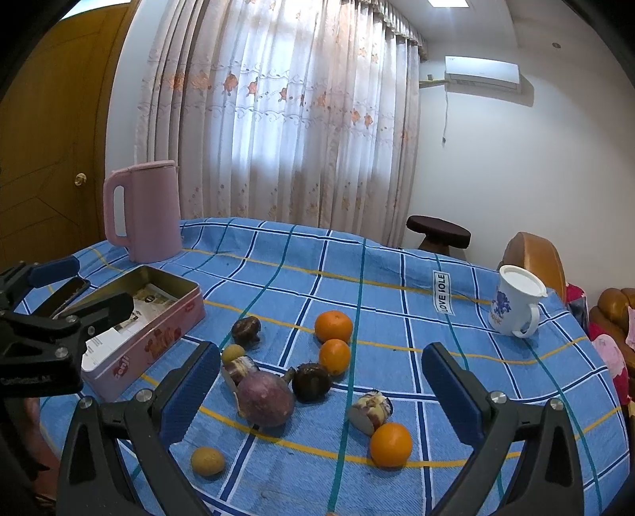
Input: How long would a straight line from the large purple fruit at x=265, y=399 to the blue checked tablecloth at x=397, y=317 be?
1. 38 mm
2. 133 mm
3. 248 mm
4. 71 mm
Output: 3. 248 mm
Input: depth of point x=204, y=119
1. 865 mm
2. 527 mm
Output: 1. 865 mm
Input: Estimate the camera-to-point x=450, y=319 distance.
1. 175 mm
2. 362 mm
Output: 2. 362 mm
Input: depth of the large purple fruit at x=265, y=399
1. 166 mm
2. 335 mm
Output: 1. 166 mm
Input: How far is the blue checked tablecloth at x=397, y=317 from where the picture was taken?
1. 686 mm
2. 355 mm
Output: 2. 355 mm
